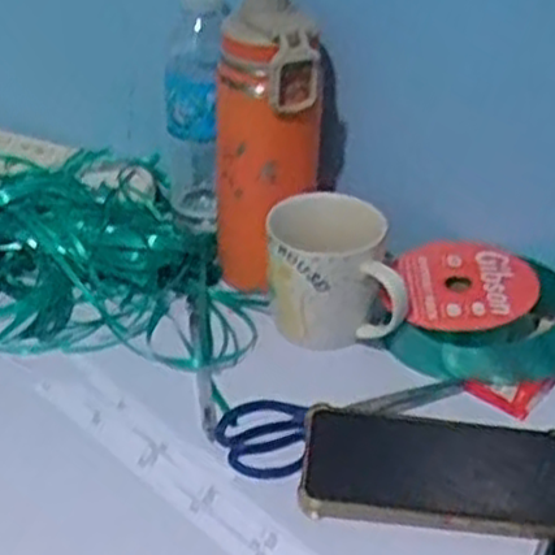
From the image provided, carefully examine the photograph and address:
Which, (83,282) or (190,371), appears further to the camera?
(83,282)

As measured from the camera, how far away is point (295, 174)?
0.70 meters

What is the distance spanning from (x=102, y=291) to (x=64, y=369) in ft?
0.29

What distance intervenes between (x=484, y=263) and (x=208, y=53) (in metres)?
0.26

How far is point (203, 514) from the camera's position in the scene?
1.885 ft

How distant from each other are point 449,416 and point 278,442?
112mm

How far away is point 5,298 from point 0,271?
26 mm

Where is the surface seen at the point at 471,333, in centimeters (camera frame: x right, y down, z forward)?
(13.2, 3.8, 65.4)

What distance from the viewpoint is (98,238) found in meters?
0.76

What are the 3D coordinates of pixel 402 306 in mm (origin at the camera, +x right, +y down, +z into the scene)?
(86, 20, 662)

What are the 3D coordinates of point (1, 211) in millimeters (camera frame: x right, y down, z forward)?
(-222, -54, 758)

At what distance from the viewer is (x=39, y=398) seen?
65.0 cm

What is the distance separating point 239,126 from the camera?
686 mm

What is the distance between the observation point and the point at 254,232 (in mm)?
736

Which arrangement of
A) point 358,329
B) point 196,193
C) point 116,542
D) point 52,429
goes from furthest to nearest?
1. point 196,193
2. point 358,329
3. point 52,429
4. point 116,542

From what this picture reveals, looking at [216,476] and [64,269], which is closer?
[216,476]

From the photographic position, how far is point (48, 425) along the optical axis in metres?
0.63

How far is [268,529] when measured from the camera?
1.847 feet

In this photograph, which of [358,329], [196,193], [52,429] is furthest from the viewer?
[196,193]

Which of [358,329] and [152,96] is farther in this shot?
[152,96]

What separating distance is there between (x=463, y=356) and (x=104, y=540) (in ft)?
0.89

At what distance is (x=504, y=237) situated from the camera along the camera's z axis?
72.1cm

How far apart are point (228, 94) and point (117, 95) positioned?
0.744 ft
